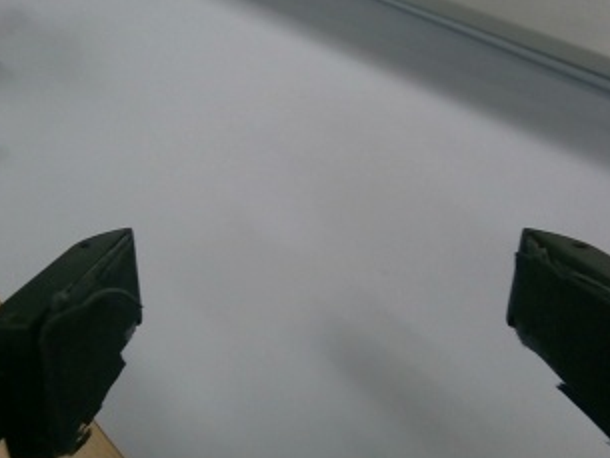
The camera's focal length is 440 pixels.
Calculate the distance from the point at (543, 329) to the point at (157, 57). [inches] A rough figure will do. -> 10
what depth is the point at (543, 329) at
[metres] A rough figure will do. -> 0.09
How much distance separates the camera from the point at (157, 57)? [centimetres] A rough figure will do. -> 25
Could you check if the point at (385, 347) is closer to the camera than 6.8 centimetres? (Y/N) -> N
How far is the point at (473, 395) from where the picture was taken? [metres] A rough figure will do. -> 0.15
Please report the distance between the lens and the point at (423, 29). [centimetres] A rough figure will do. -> 24
